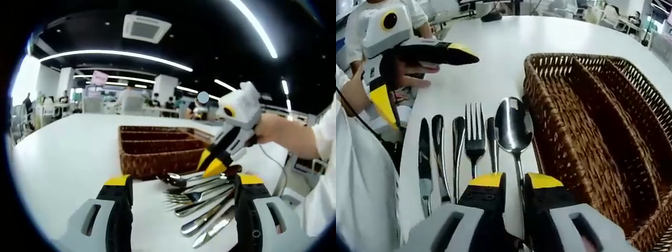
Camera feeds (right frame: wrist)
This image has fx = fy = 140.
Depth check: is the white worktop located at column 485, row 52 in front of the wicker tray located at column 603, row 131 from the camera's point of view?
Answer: no
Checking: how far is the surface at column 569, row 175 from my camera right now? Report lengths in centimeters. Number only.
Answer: 10
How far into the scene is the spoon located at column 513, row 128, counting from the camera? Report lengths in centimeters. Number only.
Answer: 16
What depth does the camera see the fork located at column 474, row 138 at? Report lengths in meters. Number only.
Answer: 0.16
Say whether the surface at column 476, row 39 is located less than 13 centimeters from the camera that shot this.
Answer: no
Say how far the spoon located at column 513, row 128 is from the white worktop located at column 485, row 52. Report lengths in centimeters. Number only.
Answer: 21
